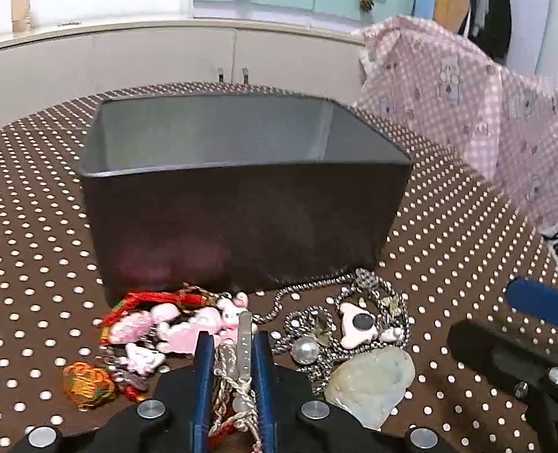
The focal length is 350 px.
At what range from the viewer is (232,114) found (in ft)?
0.67

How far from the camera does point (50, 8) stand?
94.1 centimetres

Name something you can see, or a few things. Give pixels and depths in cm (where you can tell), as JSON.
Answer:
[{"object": "braided cord", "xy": [226, 399]}, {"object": "silver chain", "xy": [319, 285]}, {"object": "pale stone pendant", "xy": [372, 379], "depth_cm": 12.7}, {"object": "round pearl bead", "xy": [306, 350], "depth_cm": 13.6}, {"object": "dark box", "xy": [243, 221], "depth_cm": 13.8}]

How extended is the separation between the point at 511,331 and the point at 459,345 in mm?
93

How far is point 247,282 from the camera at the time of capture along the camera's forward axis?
16.0 centimetres

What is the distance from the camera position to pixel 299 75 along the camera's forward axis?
0.98 m

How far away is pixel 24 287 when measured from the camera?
5.48 inches

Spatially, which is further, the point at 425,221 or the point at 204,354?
the point at 425,221

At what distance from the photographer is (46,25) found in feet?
3.18

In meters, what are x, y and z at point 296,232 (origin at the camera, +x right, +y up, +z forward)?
(0.008, -0.002, 0.152)

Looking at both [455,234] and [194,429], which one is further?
[455,234]

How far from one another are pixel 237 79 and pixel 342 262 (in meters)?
0.89

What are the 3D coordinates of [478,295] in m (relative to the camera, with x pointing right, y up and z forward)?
(0.125, -0.039, 0.192)

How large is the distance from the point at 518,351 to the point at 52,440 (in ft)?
0.45

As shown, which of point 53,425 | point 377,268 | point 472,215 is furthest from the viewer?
point 472,215

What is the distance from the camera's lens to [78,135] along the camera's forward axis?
0.28m

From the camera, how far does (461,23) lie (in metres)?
1.00

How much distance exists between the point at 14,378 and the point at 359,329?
14.8 cm
